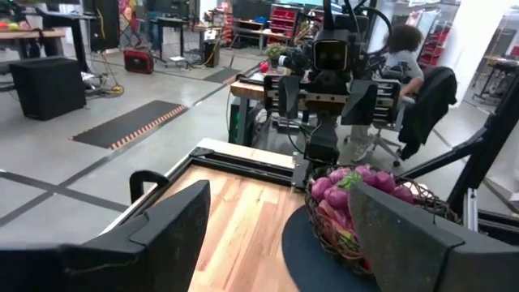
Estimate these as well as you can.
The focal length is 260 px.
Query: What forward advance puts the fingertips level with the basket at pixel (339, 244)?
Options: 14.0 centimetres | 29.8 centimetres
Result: 29.8 centimetres
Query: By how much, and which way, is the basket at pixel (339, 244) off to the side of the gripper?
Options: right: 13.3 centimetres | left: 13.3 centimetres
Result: right: 13.3 centimetres
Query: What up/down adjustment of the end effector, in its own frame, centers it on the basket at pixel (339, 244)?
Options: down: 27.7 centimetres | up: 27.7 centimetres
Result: down: 27.7 centimetres
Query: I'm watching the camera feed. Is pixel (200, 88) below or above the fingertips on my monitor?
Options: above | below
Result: above
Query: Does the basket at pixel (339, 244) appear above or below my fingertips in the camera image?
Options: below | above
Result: below
